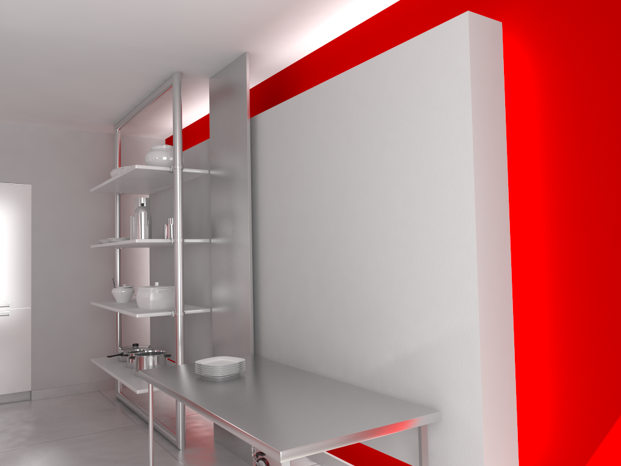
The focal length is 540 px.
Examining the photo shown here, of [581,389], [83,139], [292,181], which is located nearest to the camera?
[581,389]

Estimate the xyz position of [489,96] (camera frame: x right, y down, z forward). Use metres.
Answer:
(0.69, -0.52, 2.07)

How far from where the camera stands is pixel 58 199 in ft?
17.2

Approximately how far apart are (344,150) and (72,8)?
5.25 ft

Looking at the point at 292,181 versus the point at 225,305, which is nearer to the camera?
the point at 292,181

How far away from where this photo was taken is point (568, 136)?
2.01 metres

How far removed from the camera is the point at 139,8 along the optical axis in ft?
9.21

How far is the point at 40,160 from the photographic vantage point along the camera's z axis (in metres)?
5.18

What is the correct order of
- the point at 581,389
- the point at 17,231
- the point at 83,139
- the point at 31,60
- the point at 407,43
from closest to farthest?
the point at 581,389
the point at 407,43
the point at 31,60
the point at 17,231
the point at 83,139

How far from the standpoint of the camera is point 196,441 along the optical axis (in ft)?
12.5

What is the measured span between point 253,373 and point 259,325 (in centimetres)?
60

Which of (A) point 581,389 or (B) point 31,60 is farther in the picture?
(B) point 31,60

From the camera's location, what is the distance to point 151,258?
17.2 feet

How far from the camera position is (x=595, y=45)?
1.93 meters

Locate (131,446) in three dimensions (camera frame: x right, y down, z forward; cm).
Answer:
(-124, 148, 372)

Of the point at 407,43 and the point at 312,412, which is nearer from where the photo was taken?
the point at 312,412

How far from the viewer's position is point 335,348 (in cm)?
272

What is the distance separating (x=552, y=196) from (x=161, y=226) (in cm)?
375

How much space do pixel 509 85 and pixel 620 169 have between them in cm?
59

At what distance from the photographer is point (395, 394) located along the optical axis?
7.70ft

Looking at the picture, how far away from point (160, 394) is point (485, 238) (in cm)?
408

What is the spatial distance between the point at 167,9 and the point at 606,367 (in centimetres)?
261

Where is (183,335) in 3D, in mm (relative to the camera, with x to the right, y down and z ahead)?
(-872, 701, 3689)
